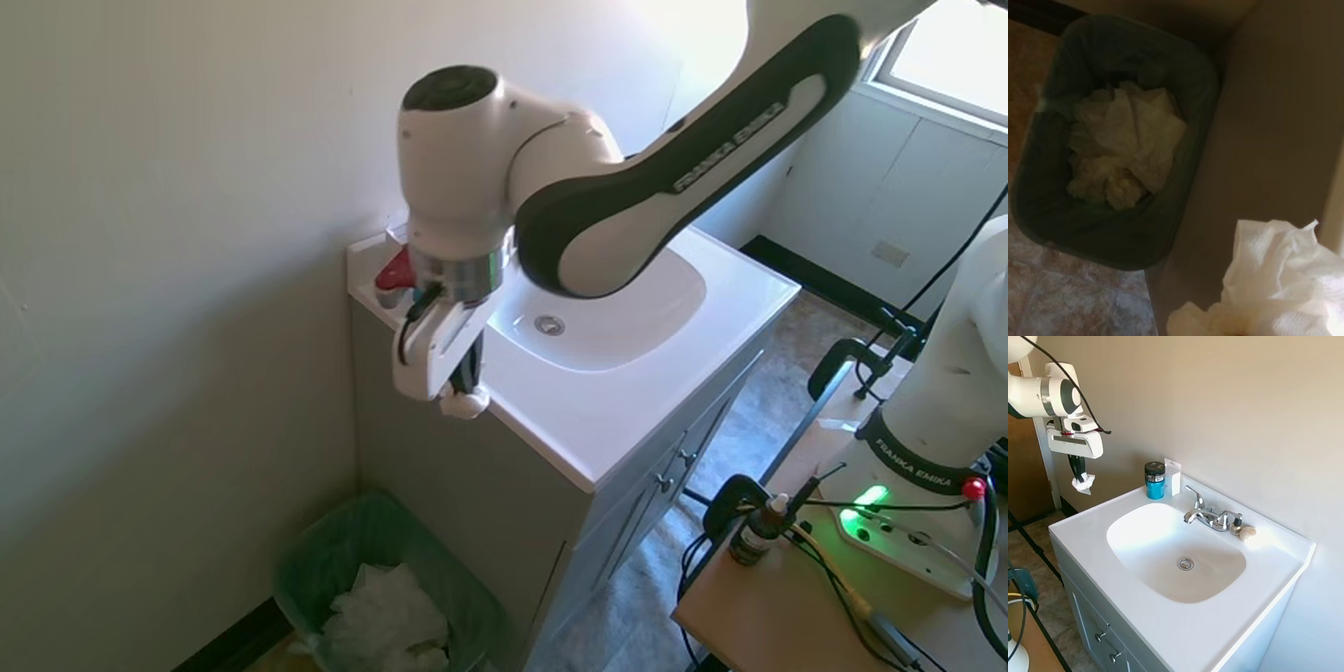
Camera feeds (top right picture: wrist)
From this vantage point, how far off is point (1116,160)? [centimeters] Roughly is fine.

~79 centimeters

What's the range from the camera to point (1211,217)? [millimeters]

~495 millimeters

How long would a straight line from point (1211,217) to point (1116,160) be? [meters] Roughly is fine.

~0.34 meters

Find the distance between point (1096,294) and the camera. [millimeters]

~956 millimeters

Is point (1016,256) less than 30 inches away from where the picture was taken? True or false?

false

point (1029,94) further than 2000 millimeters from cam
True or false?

false

